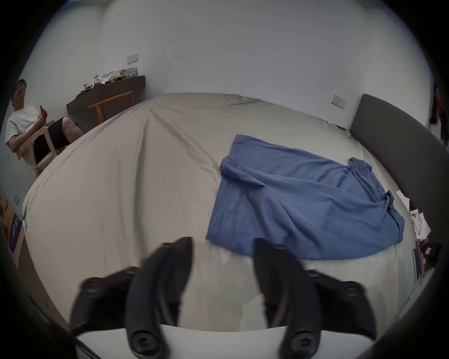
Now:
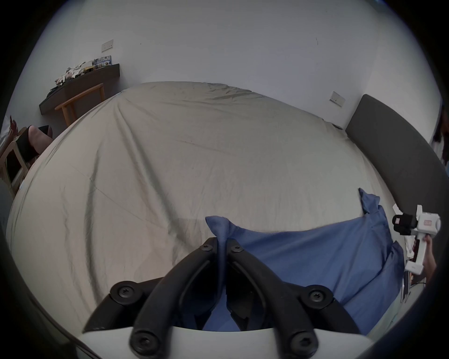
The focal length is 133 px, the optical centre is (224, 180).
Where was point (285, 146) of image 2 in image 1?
[284, 133]
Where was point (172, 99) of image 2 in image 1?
[196, 105]
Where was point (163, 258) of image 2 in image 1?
[199, 174]
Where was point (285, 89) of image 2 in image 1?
[290, 96]
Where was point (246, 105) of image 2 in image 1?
[255, 109]
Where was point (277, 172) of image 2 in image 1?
[275, 145]
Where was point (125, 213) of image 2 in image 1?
[174, 156]
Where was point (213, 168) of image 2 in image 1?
[231, 139]
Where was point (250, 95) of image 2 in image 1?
[259, 103]
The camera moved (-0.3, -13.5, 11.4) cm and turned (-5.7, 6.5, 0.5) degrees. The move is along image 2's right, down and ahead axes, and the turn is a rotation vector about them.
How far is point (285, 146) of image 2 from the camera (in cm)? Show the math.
In image 1: (284, 133)
Lens distortion: too large to triangulate
Depth ≈ 37.5 cm
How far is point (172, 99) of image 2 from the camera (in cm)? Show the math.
In image 1: (196, 105)
Lens distortion: too large to triangulate
Depth ≈ 50.8 cm
